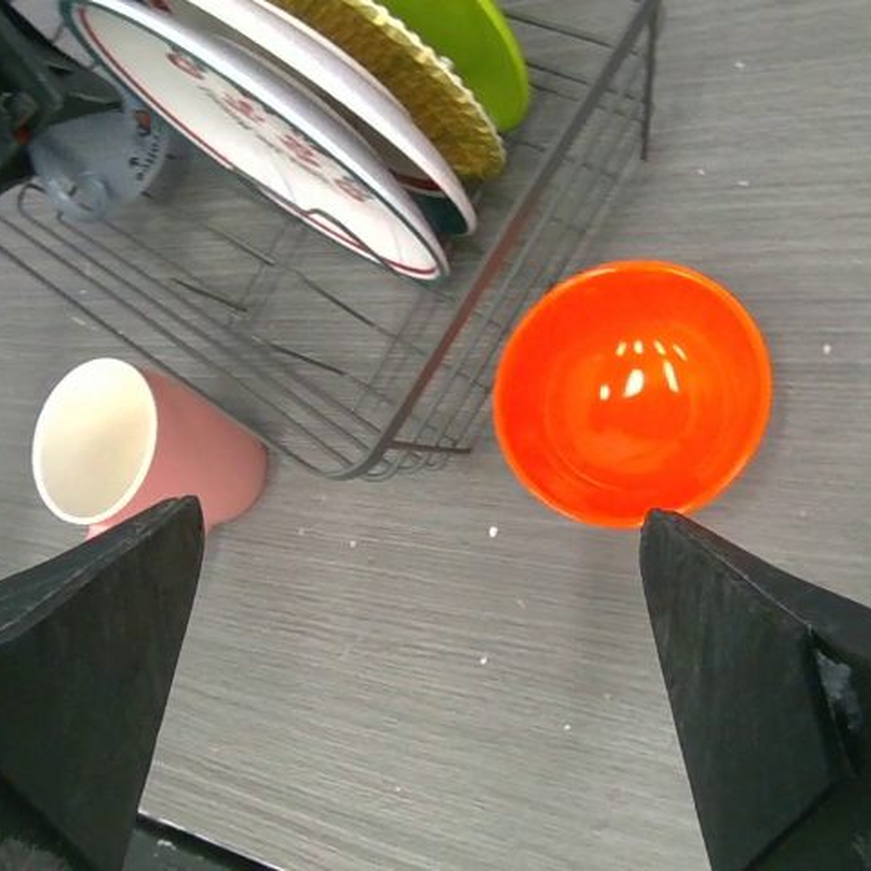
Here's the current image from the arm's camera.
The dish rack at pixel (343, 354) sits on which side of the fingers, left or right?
left
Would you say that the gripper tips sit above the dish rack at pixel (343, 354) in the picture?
no
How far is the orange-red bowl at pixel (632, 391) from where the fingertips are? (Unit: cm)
21.6
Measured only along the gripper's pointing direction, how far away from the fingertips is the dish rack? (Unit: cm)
24.2
